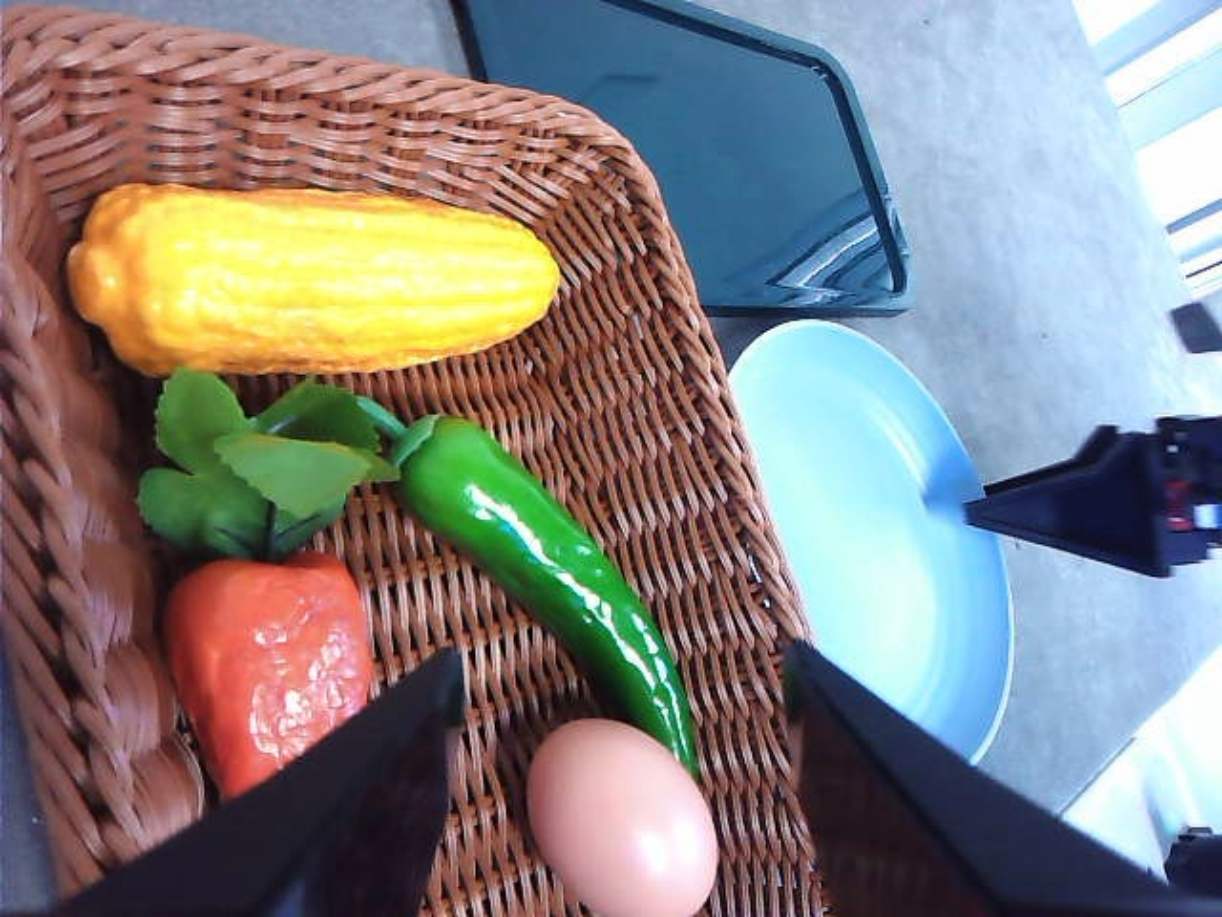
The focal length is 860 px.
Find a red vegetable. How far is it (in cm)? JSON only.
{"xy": [264, 639], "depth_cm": 18.3}
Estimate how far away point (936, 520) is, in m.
0.448
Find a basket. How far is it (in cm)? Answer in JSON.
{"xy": [608, 396], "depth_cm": 29.2}
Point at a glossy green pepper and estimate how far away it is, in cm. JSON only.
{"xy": [464, 486], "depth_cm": 23.6}
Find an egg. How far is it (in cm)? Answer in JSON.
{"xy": [621, 820], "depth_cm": 22.6}
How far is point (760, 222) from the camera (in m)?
0.432
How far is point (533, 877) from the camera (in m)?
0.250
